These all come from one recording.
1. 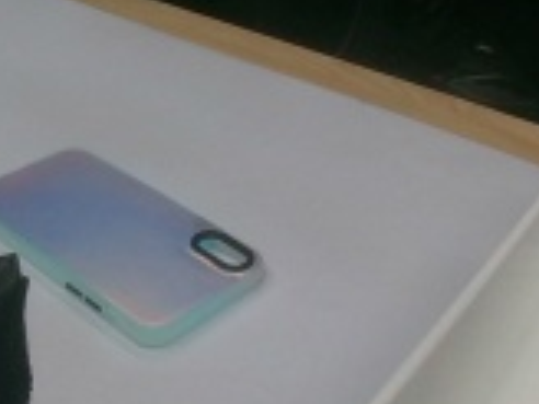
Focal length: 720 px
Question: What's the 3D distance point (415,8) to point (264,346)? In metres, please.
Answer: ~1.715 metres.

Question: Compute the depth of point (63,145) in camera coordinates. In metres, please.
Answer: ~0.421 metres.

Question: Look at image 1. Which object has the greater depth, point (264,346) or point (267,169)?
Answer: Point (267,169).

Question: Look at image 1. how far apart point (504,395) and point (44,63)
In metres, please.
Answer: ~0.394 metres.

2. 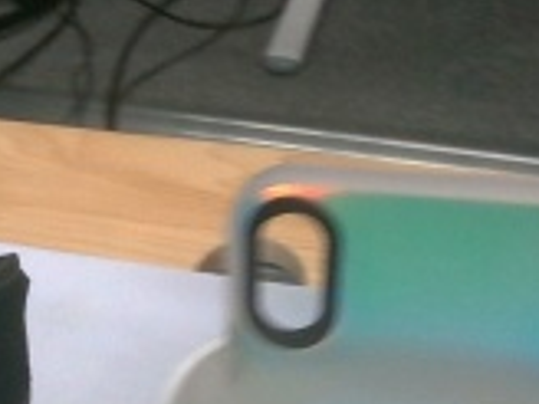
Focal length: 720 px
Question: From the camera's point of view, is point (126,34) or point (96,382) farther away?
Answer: Point (126,34).

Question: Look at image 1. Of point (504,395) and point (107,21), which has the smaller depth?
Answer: Point (504,395).

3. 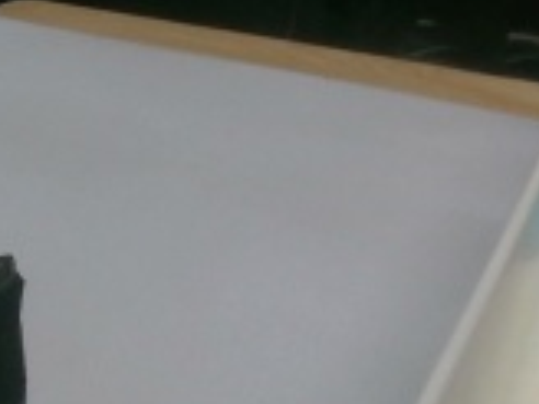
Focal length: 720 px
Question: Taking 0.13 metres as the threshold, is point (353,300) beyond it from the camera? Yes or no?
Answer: Yes.

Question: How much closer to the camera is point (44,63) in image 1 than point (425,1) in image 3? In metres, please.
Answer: 1.592 metres.

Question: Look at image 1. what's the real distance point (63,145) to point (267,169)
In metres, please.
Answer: ~0.121 metres.

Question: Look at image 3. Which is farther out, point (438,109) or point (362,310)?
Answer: Point (438,109).

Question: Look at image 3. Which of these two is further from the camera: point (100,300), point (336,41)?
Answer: Point (336,41).

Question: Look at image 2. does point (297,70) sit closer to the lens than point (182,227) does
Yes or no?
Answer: No.

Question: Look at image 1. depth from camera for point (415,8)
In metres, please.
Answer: ~1.867 metres.

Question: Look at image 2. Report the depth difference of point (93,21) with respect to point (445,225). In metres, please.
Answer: ~1.442 metres.

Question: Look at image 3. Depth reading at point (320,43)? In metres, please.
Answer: ~1.756 metres.

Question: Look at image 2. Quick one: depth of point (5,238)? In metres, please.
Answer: ~0.336 metres.

